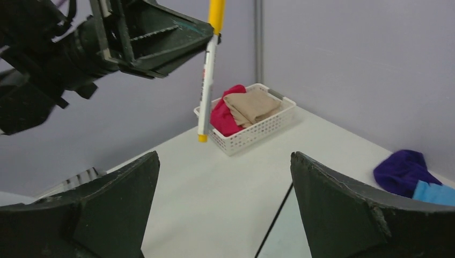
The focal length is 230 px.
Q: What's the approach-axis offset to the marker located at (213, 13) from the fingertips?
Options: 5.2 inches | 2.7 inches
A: 5.2 inches
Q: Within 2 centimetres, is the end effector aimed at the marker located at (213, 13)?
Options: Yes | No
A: No
